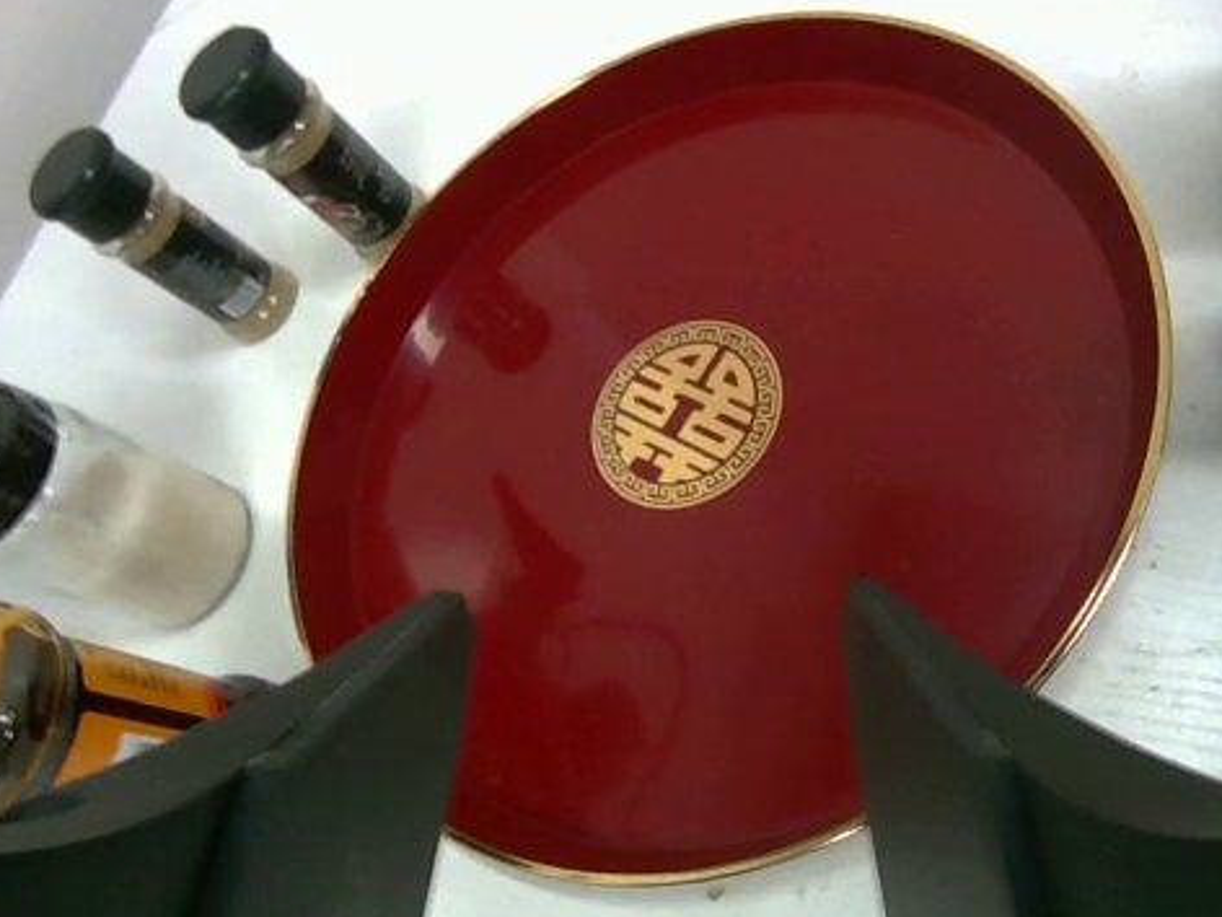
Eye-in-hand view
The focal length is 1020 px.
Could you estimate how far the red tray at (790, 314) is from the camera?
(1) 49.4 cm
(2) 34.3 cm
2
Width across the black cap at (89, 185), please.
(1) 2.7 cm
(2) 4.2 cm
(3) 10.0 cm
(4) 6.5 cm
2
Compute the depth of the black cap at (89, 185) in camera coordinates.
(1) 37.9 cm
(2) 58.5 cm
1
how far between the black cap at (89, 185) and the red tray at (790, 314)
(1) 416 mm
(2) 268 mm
2
